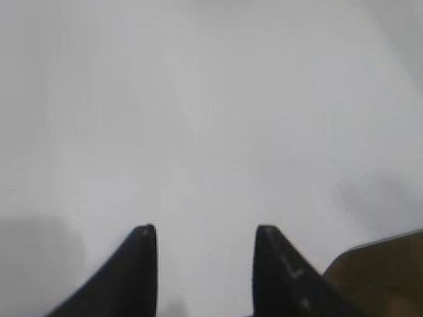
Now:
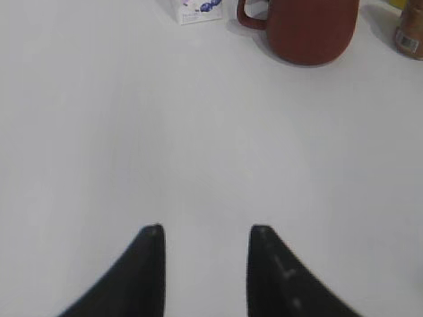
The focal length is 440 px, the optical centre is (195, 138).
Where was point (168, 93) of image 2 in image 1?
[77, 23]
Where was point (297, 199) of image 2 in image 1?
[224, 128]
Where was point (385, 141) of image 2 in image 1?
[305, 57]
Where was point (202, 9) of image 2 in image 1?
out of view
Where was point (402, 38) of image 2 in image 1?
out of view
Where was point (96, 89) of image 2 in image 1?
out of view
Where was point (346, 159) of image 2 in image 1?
[268, 81]
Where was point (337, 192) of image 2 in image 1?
[261, 116]
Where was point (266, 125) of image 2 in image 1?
[188, 51]
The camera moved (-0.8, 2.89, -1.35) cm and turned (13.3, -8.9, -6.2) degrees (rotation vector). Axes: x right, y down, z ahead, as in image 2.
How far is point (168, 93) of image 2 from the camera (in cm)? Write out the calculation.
Match in image 1: (77, 23)
Lens distortion: small
Without the rotation = (77, 23) rotated by (-13.3, 8.9, 6.2) degrees = (158, 122)
Disparity in y = 122 - 93 = 29 px
Pixels from centre = 122 - 138 = -16 px
Depth = (focal length * move down - pixels from centre * move ahead) / disparity = (440 * 2.89 - (-16) * (-1.35)) / 29 = (1271.6 - 21.6) / 29 = 1250 / 29 = 43.1 cm
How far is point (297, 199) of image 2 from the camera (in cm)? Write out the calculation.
Match in image 1: (224, 128)
Lens distortion: small
Without the rotation = (224, 128) rotated by (-13.3, 8.9, 6.2) degrees = (291, 240)
Disparity in y = 240 - 199 = 41 px
Pixels from centre = 240 - 138 = 102 px
Depth = (focal length * move down - pixels from centre * move ahead) / disparity = (440 * 2.89 - 102 * (-1.35)) / 41 = (1271.6 - (-137.7)) / 41 = 1409.3 / 41 = 34.4 cm
